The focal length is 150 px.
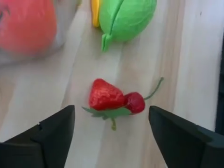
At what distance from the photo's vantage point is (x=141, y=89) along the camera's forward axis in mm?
170

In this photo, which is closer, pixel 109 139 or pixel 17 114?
pixel 17 114

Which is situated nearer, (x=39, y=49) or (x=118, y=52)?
(x=39, y=49)

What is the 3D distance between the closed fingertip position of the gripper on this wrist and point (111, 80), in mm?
54

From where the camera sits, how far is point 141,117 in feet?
0.545

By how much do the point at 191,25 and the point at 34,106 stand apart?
0.699 ft

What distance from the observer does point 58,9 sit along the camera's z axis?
147mm

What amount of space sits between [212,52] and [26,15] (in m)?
0.225

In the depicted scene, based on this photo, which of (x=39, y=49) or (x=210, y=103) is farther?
(x=210, y=103)

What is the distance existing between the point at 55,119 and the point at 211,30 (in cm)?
23.7

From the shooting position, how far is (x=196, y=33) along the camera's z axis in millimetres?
209

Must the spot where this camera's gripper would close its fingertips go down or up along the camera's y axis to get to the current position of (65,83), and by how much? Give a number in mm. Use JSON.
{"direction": "up", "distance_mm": 21}

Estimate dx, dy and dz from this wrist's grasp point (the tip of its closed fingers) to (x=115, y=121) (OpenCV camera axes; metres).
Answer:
(0.003, 0.018, 0.045)

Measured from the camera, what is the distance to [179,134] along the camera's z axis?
0.248 feet

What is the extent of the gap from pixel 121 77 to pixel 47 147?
11.5 centimetres

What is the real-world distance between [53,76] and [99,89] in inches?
1.79

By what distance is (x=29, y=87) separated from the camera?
0.130 metres

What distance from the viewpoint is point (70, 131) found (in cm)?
9.1

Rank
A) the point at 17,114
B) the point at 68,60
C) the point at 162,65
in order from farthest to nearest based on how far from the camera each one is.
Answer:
the point at 162,65 → the point at 68,60 → the point at 17,114

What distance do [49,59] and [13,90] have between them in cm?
4.2

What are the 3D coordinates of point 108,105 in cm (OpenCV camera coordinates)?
(-0.4, 1.9, 13.5)

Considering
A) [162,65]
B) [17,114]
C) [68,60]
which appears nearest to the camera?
[17,114]

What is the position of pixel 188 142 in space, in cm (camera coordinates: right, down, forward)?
(3.4, 2.6, 7.0)

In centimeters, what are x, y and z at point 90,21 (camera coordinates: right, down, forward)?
(-2.3, -6.6, 15.8)

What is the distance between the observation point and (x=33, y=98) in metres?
0.130

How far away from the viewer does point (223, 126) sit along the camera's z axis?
20.1 centimetres

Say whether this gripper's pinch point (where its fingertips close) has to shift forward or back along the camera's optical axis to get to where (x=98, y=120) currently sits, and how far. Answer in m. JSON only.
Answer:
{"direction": "forward", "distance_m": 0.039}
